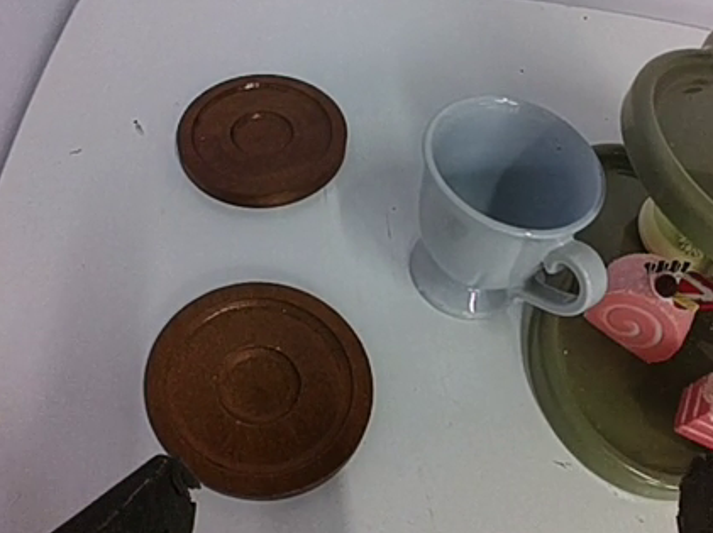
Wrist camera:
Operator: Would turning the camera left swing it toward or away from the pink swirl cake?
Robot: away from
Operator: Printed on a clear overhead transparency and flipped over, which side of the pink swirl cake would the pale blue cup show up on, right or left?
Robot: right
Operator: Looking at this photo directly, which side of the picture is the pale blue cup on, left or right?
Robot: right
